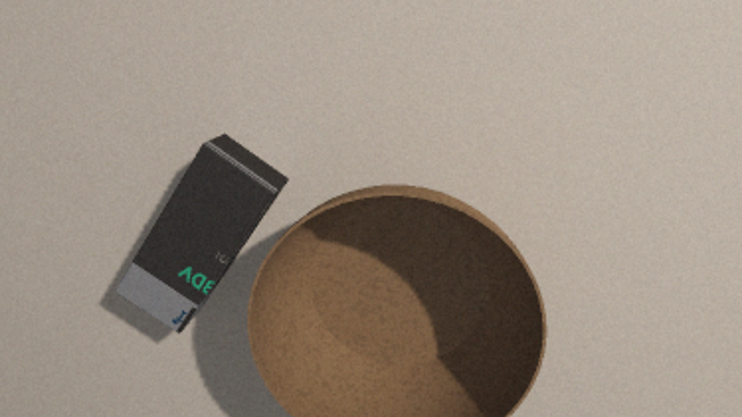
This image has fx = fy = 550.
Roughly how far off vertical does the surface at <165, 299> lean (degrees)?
90
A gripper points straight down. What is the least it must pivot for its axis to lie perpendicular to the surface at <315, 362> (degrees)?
67
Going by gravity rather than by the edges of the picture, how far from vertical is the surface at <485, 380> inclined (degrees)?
18
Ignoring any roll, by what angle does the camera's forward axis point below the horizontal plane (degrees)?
73
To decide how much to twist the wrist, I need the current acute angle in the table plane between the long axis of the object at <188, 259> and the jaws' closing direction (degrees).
55
